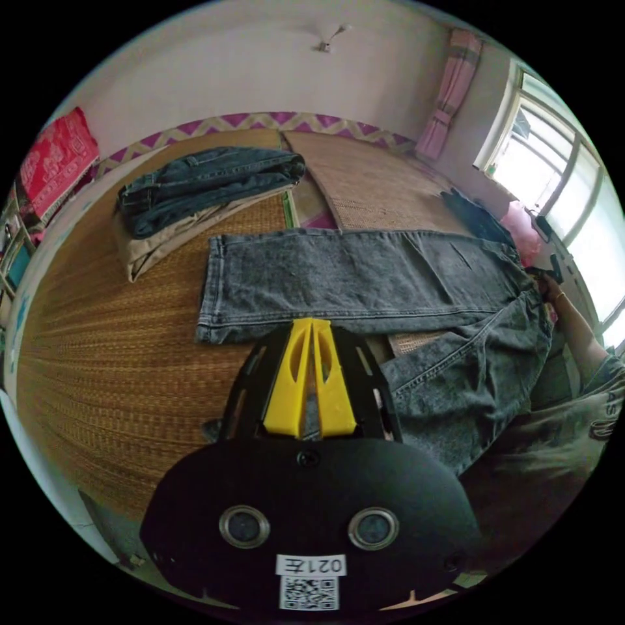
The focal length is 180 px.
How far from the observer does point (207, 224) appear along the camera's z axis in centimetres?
26.1

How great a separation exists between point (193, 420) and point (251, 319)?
0.395 feet

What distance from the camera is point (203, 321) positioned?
0.557ft

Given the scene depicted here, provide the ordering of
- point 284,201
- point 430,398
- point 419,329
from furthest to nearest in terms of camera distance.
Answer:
point 284,201, point 419,329, point 430,398

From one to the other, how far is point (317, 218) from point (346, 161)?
576mm

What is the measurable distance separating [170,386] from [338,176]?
656 millimetres

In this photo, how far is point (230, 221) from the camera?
28.0 centimetres

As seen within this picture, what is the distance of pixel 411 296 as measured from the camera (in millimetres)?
268

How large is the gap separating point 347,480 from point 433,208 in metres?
0.780

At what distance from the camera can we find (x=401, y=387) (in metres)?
0.190

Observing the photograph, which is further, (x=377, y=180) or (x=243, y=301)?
(x=377, y=180)

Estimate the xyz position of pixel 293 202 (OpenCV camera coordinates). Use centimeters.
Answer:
(-4.4, -24.5, 34.9)

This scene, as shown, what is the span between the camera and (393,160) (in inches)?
35.13

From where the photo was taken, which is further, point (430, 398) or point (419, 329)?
point (419, 329)

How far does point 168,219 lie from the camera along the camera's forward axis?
0.208m

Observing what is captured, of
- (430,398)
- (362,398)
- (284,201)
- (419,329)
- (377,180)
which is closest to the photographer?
(362,398)

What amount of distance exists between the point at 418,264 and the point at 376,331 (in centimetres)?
19.9

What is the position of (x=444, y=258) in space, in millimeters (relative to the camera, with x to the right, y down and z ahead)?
(299, -135, 349)

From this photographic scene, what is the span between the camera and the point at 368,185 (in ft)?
1.599

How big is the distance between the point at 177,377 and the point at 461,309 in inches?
17.33

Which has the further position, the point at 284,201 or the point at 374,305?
the point at 284,201

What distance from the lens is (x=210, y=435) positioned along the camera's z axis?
5.04 inches

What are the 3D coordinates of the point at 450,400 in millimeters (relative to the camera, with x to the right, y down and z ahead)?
(178, 108, 187)
